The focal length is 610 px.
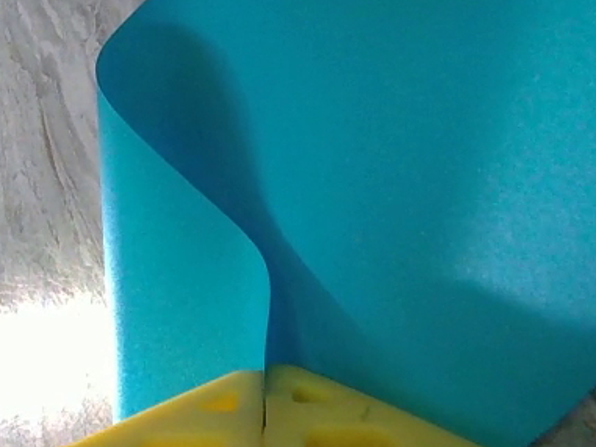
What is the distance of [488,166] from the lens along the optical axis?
7.5cm

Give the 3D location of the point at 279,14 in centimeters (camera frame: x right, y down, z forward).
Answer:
(-0.3, -3.4, 9.6)

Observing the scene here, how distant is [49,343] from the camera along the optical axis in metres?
0.165

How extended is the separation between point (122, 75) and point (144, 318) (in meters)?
0.051

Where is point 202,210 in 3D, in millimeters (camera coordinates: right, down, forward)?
(-17, -3, 111)

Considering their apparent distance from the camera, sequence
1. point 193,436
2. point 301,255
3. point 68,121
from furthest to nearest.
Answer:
point 68,121, point 301,255, point 193,436

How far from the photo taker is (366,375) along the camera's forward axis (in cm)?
8.9

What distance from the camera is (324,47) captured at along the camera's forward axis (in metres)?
0.090

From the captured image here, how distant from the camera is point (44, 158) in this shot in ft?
0.529

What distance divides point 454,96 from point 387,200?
0.056 feet

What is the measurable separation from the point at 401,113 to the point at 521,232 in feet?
0.073

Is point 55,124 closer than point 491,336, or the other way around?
point 491,336

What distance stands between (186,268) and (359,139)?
4.4 centimetres

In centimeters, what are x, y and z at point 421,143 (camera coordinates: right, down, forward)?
(1.6, -1.1, 8.1)

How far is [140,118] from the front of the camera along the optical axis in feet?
0.400

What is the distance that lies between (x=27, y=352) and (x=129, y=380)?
0.067 m

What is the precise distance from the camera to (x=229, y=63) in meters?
0.105

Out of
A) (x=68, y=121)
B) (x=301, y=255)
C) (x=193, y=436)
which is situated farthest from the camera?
(x=68, y=121)

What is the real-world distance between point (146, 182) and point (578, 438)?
85 millimetres

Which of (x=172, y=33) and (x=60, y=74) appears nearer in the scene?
(x=172, y=33)

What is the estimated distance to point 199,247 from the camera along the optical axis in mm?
111

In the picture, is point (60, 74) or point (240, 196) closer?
point (240, 196)

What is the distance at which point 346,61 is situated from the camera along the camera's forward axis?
88 mm
